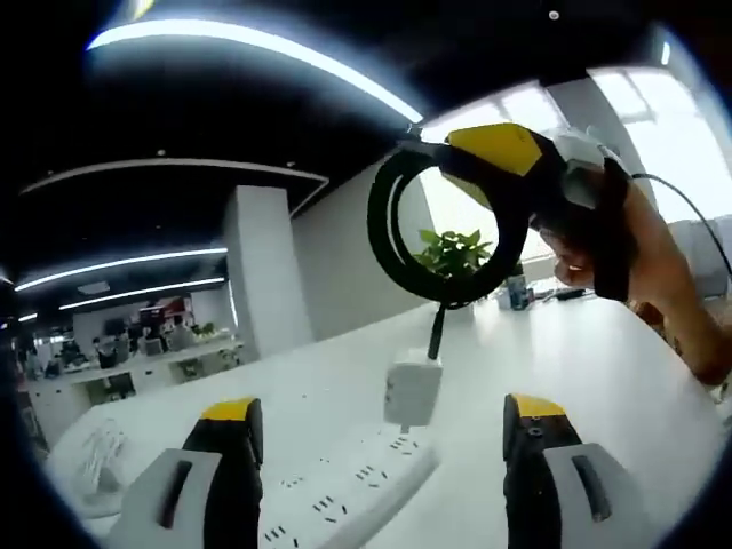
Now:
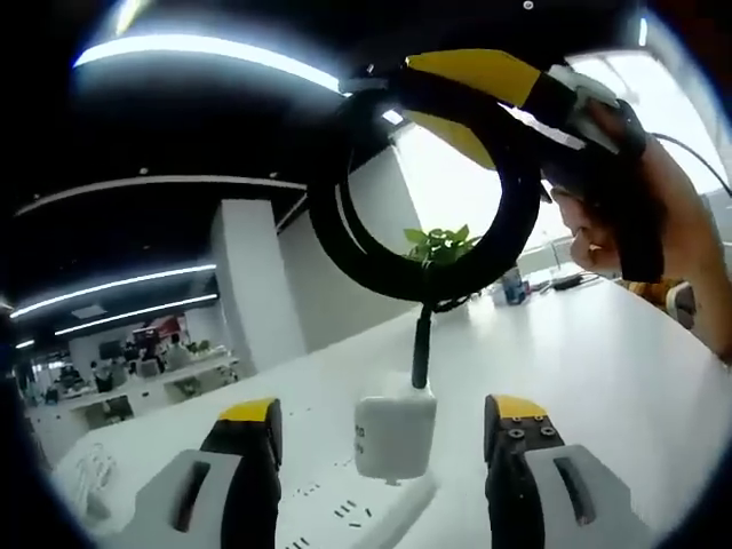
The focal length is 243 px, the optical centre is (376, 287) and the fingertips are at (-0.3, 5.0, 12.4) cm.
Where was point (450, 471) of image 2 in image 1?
[452, 452]
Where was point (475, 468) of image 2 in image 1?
[479, 452]
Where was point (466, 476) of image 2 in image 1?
[467, 457]
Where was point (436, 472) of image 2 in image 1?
[437, 451]
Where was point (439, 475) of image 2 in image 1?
[440, 453]
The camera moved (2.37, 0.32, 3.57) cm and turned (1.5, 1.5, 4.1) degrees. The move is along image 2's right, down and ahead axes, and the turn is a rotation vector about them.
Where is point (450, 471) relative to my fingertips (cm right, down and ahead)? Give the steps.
Match in image 1: (452, 452)
Lens distortion: too large to triangulate
Estimated depth ≈ 15.3 cm
Right of the camera ≈ 6.1 cm
Down from the camera ≈ 15.5 cm
Offset = (right, down, depth) − fingertips = (6.1, 15.5, 15.3) − (-0.3, 5.0, 12.4) = (6.4, 10.5, 2.9) cm
Would the fingertips close on that exact spot? no
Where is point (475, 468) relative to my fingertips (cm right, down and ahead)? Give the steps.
Match in image 1: (479, 452)
Lens distortion: too large to triangulate
Estimated depth ≈ 14.6 cm
Right of the camera ≈ 8.1 cm
Down from the camera ≈ 14.9 cm
Offset = (right, down, depth) − fingertips = (8.1, 14.9, 14.6) − (-0.3, 5.0, 12.4) = (8.4, 9.9, 2.2) cm
Would the fingertips close on that exact spot? no
